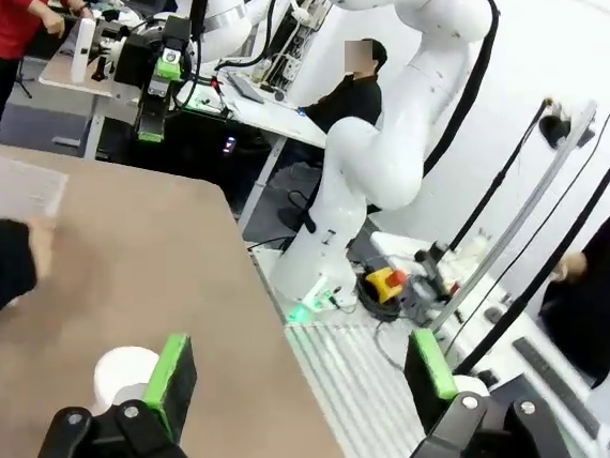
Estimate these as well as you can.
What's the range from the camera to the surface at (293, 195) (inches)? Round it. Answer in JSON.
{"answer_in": 125}
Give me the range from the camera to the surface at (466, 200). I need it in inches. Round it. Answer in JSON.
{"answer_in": 103}
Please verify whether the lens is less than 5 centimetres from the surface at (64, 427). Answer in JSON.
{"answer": false}
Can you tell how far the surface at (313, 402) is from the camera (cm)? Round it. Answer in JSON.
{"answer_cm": 46}
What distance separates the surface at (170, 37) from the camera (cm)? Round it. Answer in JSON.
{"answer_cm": 32}
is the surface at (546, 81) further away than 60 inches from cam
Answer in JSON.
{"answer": true}
